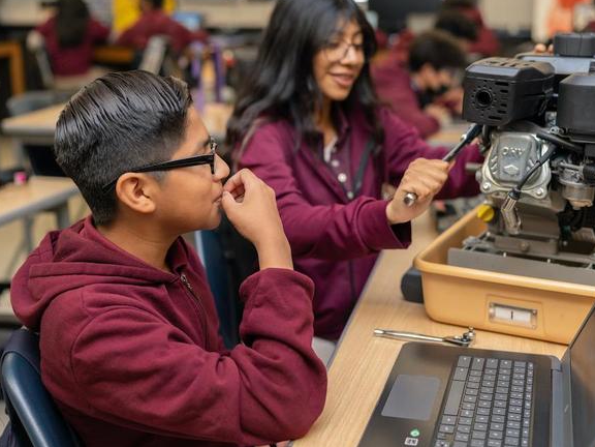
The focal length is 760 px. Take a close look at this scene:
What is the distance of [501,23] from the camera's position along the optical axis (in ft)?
21.5

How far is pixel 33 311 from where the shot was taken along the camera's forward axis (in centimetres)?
104

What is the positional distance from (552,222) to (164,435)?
2.48 feet

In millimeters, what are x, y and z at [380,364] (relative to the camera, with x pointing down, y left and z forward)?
(227, -134, 1234)

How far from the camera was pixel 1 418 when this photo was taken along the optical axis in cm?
118

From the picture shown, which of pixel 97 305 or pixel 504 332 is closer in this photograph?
pixel 97 305

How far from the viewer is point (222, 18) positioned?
730cm

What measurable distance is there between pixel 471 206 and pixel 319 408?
95cm

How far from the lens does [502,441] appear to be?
974mm

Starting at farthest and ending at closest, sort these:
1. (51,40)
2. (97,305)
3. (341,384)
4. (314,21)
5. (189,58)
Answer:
(51,40) → (189,58) → (314,21) → (341,384) → (97,305)

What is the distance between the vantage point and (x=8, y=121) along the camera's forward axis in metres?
3.60

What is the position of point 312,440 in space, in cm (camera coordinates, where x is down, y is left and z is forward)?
(29, -2, 105)

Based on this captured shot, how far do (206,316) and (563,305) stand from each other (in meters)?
0.59

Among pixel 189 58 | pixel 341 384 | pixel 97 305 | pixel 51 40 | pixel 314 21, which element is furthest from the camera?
pixel 51 40

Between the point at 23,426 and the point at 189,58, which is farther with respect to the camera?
the point at 189,58

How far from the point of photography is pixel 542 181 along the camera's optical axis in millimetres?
1208

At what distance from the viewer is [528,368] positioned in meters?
1.15

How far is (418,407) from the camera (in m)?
1.07

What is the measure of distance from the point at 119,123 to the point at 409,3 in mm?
5525

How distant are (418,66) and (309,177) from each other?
189 cm

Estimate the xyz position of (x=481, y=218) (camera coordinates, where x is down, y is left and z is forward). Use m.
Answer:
(-0.01, -0.34, 1.40)

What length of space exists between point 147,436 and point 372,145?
40.0 inches
